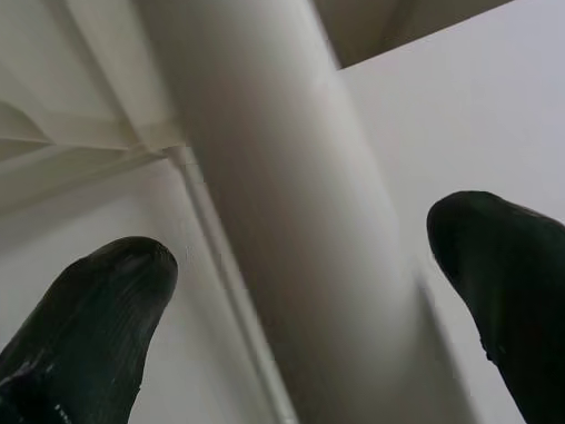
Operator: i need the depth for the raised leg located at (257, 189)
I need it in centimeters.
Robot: It's 7.7 centimeters away.
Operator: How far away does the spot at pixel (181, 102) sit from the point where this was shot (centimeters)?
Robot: The depth is 8.2 centimeters.
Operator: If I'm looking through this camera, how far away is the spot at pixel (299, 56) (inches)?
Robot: Its depth is about 3.0 inches.
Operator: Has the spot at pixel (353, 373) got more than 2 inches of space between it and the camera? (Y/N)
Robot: Y.
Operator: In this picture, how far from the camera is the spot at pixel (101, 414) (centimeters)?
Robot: Estimated at 6.6 centimeters.
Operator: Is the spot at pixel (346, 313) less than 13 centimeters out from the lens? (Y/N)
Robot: Y.
